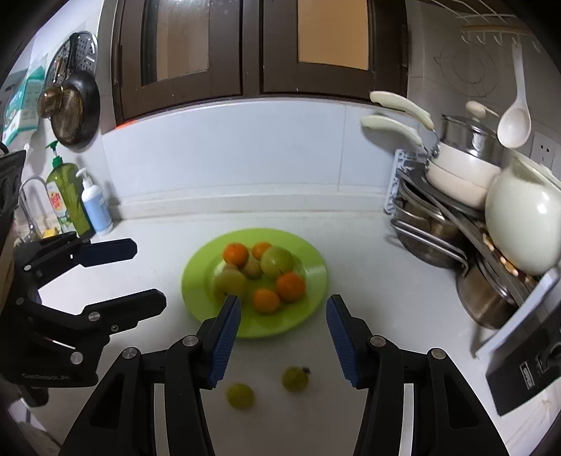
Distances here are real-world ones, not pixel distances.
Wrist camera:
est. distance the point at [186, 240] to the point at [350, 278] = 13 inches
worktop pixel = [368, 281]
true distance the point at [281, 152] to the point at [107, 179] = 19 inches
